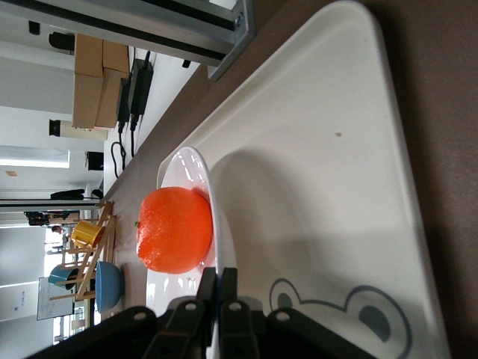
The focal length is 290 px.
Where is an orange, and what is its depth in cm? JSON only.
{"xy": [175, 224], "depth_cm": 21.5}
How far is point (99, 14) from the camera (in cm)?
21.4
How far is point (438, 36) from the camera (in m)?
0.123
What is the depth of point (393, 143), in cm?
13.2
